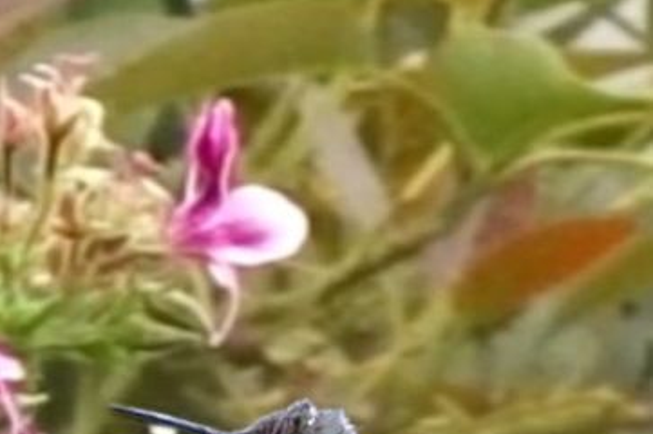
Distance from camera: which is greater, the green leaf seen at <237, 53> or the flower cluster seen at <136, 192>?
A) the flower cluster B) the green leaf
B) the green leaf
